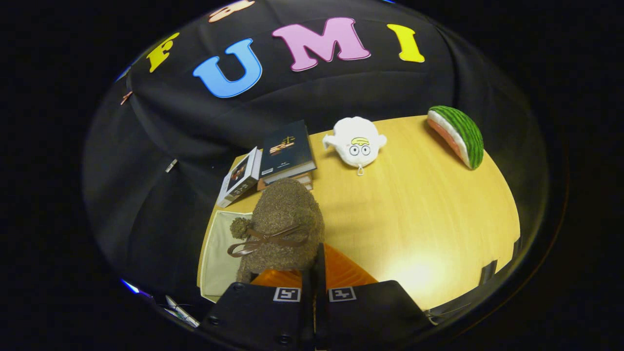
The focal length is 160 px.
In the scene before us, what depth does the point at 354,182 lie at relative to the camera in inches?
18.33

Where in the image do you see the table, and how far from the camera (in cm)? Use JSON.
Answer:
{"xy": [419, 209], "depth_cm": 34.3}

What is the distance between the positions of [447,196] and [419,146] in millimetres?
232

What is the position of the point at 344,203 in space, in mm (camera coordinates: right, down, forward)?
(75, 69, 430)

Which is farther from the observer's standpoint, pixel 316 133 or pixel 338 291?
pixel 316 133

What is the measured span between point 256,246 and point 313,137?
632 millimetres

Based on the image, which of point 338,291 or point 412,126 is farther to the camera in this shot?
point 412,126

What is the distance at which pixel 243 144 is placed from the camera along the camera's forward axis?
76.5 centimetres

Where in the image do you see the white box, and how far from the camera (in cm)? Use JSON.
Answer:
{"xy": [219, 253], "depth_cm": 27.7}

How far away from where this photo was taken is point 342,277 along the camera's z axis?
8.2cm

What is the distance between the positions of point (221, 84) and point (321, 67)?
0.439 m

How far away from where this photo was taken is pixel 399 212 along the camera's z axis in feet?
1.180

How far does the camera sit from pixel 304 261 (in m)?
0.106

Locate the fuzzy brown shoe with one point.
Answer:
(284, 222)

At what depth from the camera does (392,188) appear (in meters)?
0.411

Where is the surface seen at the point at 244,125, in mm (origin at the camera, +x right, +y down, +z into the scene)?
(-352, -316, 678)

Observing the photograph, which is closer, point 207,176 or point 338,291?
point 338,291

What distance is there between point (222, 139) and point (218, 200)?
390 millimetres

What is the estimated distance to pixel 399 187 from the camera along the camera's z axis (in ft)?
1.326

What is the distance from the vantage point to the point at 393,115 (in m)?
0.693
